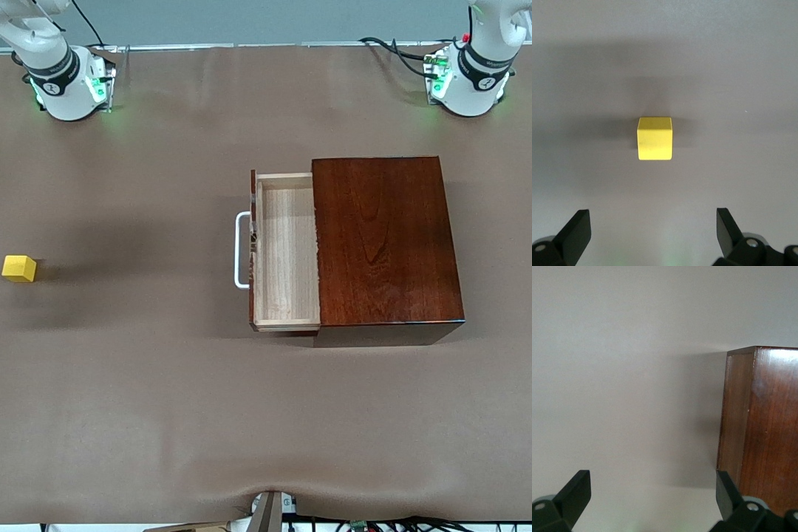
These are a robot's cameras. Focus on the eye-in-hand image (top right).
Would the block at (655, 138) make it through a 9.2 cm-wide passage? yes
